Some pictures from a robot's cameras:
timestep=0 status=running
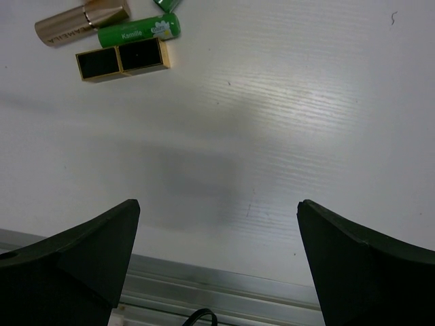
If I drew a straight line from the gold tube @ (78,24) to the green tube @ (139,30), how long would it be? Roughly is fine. 5 centimetres
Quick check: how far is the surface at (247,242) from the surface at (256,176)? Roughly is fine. approx 7 centimetres
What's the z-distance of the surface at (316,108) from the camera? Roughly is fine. It's about 24 centimetres away.
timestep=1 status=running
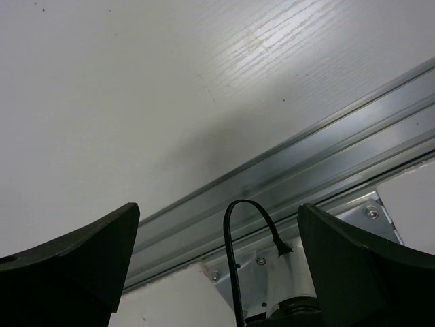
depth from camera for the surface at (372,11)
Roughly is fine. Depth: 21 centimetres.
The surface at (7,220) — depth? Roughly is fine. I'd say 36 centimetres.
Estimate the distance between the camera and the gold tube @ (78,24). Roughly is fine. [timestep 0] Its depth is about 22 centimetres.
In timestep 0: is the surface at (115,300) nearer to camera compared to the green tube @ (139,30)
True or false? true
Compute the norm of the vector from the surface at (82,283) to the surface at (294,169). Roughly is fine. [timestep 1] Somewhere around 22 centimetres.
